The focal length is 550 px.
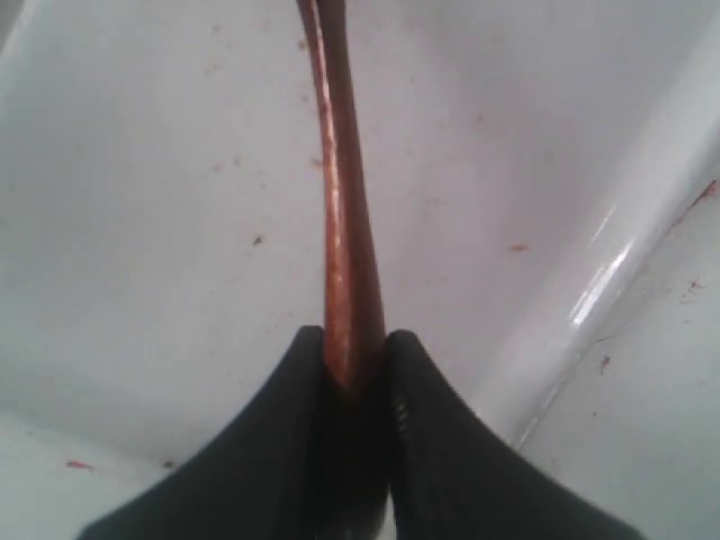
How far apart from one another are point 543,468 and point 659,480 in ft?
0.145

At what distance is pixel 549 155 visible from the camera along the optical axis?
0.531ft

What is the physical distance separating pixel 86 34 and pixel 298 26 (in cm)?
5.1

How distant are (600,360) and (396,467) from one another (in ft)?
0.350

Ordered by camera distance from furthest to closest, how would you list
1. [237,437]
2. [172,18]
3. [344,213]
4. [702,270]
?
[702,270]
[172,18]
[344,213]
[237,437]

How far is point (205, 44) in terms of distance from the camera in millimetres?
140

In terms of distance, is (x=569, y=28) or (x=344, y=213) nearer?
(x=344, y=213)

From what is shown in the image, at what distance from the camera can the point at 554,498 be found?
6.6 cm

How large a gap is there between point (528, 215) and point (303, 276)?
0.068 metres

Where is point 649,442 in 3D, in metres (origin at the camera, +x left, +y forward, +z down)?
(-0.097, 0.187, 0.066)

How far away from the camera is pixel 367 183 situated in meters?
0.154

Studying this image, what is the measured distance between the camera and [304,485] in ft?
0.243

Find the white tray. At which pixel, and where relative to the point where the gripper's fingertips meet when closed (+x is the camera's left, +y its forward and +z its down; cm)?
(170, 225), offset (4.9, 2.6, -3.7)

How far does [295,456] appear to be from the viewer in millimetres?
74

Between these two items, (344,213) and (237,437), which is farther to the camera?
(344,213)

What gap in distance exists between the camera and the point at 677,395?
185 mm

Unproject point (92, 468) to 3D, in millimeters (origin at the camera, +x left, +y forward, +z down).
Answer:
(73, 154, 62)

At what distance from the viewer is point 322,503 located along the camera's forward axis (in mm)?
94

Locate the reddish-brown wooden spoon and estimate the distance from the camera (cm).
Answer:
(340, 203), 10.6 cm
